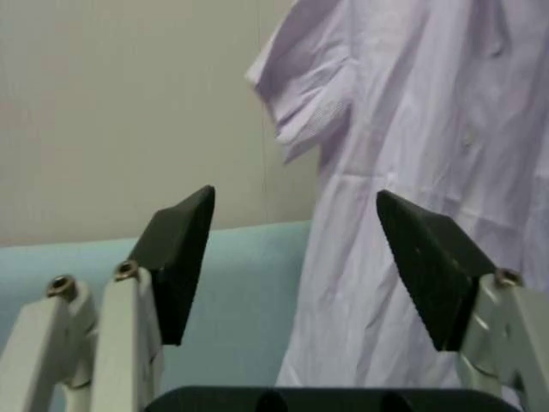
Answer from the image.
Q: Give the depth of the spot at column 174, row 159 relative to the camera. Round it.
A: Around 59 centimetres.
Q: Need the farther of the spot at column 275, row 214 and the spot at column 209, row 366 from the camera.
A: The spot at column 275, row 214.
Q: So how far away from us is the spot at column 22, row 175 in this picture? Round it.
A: Around 56 centimetres.
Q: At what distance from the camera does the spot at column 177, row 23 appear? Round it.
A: Around 53 centimetres.
